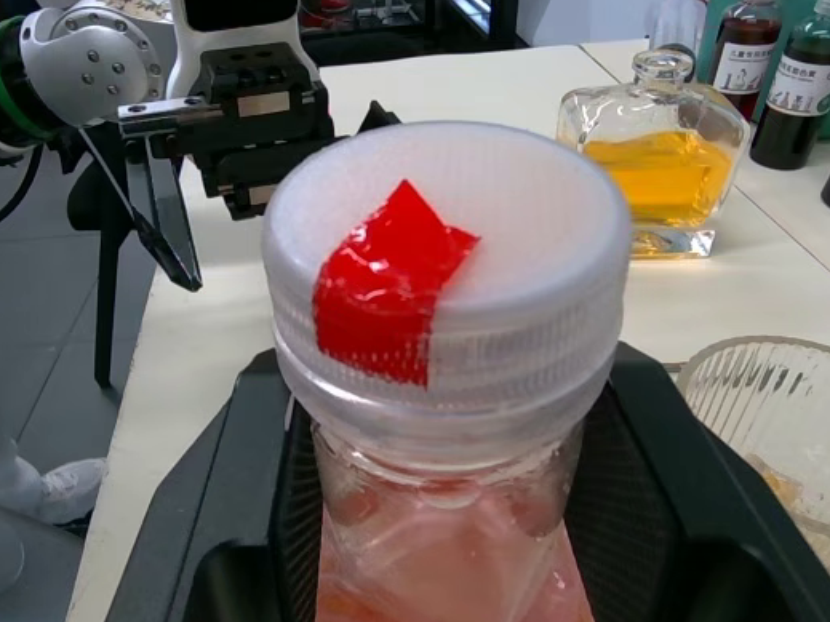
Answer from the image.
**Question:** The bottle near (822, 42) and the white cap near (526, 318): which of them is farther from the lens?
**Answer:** The bottle.

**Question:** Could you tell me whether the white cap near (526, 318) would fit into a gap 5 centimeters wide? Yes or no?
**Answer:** Yes.

